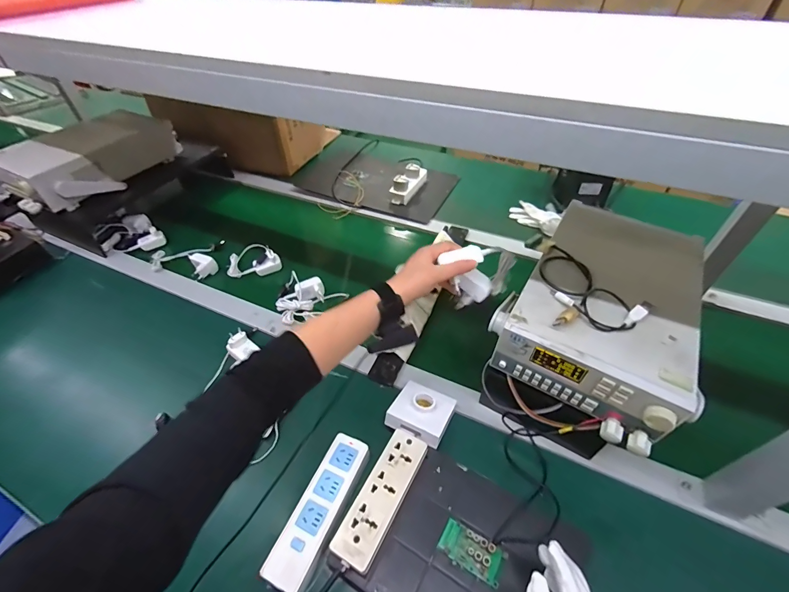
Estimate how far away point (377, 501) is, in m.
0.47
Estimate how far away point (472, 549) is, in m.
0.44
